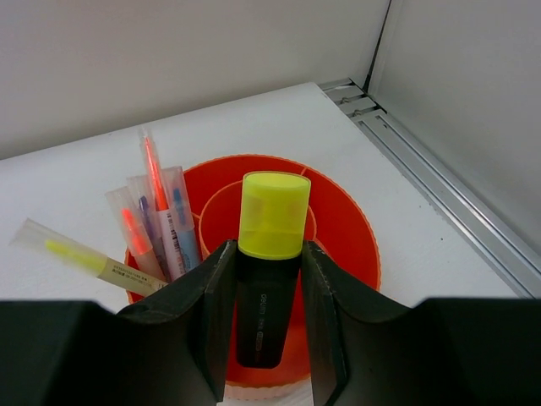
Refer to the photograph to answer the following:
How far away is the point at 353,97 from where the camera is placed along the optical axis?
1.570ft

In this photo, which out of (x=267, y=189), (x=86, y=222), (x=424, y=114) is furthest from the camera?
(x=424, y=114)

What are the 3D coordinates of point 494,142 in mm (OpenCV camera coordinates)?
(264, -69, 384)

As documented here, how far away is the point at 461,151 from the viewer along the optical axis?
423 mm

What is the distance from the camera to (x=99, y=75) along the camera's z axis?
1.085 feet

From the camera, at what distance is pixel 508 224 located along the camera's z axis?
38.1cm

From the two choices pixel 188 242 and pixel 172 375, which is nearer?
pixel 172 375

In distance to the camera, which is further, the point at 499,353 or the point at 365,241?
the point at 365,241

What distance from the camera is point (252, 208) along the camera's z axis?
12.4cm

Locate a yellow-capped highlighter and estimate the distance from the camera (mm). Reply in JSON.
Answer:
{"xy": [272, 220], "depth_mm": 122}

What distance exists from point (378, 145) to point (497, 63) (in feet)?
0.485

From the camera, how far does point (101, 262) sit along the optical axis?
162 mm

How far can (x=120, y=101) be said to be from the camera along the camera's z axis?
1.185 ft

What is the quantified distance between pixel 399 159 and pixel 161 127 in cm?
28.8

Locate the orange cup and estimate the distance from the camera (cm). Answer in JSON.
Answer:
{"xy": [347, 229], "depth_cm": 22.8}

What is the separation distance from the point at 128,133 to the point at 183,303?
0.343 meters

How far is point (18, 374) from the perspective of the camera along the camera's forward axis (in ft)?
0.099

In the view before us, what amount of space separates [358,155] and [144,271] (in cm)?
27.6

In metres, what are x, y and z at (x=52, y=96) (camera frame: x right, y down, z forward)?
(-0.211, -0.103, 0.324)
